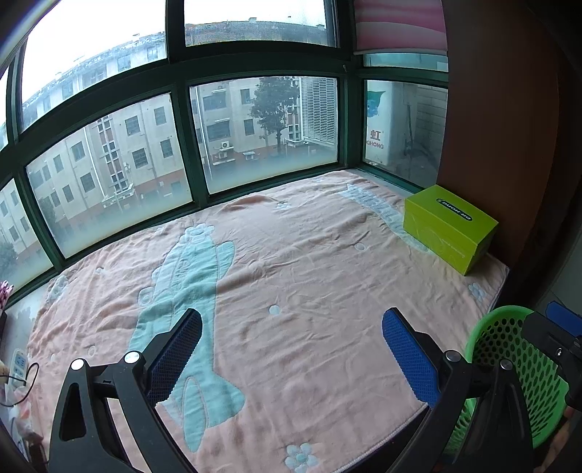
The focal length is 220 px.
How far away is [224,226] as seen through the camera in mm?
582

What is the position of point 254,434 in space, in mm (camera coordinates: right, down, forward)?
(-45, 229, 201)

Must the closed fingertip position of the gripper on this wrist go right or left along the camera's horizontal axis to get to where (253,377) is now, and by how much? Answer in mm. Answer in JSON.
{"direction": "left", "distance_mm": 51}

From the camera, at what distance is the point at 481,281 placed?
1.136 feet

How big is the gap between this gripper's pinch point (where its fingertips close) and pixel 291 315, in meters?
0.23

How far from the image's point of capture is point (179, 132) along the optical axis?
1.762 ft

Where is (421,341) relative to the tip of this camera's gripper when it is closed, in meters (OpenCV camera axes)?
(0.056, 0.005, -0.053)

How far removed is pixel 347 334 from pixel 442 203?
36.8cm

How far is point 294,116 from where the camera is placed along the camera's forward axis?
71.3cm

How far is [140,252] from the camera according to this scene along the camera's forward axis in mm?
515

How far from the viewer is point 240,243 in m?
0.52

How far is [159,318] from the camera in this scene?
35.0 cm

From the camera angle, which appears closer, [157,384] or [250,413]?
[157,384]

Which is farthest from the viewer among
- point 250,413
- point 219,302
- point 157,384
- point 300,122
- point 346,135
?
point 346,135

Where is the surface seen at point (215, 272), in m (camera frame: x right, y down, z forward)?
(-0.154, 0.051, 0.442)

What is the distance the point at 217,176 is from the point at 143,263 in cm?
37.9

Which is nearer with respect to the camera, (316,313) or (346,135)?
(316,313)

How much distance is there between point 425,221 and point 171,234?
653 mm

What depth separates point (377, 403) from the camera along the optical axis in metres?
0.22

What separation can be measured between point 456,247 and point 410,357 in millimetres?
411

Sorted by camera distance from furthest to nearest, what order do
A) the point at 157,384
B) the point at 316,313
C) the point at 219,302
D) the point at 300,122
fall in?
the point at 300,122 > the point at 219,302 > the point at 316,313 > the point at 157,384

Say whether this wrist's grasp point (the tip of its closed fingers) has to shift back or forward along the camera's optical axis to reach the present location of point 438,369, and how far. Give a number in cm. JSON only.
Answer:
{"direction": "back", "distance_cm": 7.1}

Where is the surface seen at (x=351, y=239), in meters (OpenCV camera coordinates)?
(0.139, -0.019, 0.497)

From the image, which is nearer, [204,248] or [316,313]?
[316,313]

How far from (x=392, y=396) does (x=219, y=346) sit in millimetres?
261

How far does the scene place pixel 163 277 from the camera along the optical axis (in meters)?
0.44

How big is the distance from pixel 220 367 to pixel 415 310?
32.4 cm
